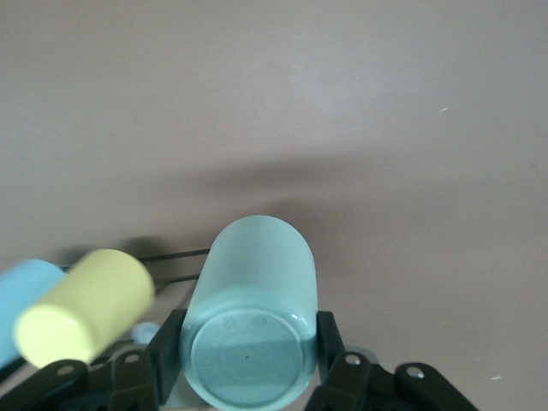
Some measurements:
how wide would u say the yellow cup at pixel (105,293) is
Options: 0.038 m | 0.062 m
0.062 m
What distance is there between the yellow cup at pixel (105,293) and the light blue cup at pixel (248,331)?
Options: 0.188 m | 0.405 m
0.188 m
I want to know how far the yellow cup at pixel (105,293) is from the camera.
Options: 0.265 m | 0.547 m | 0.128 m
0.265 m
What's the distance to the light blue cup at pixel (248,331) from the camera position?
Options: 0.058 m | 0.086 m | 0.128 m
0.128 m
